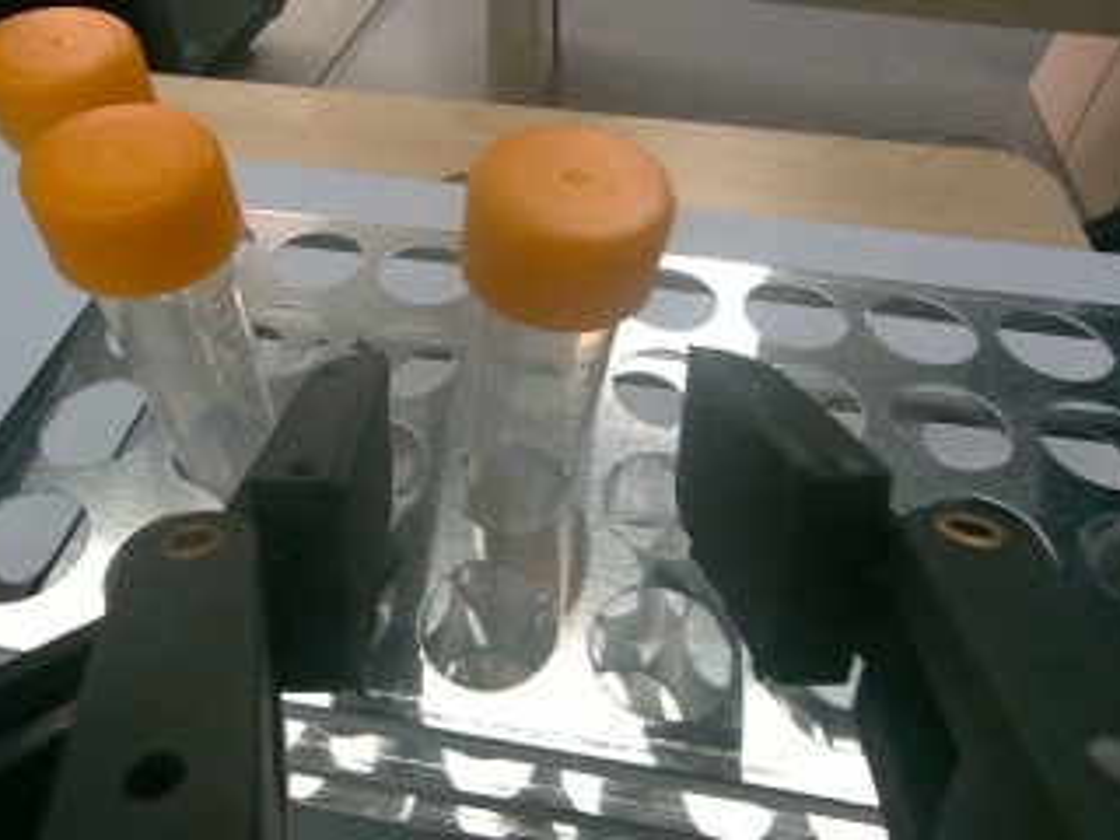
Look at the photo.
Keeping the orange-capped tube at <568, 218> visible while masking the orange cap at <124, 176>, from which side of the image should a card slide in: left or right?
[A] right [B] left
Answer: [B]
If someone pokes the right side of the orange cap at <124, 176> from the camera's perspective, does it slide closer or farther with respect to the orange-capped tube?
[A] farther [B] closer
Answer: [A]
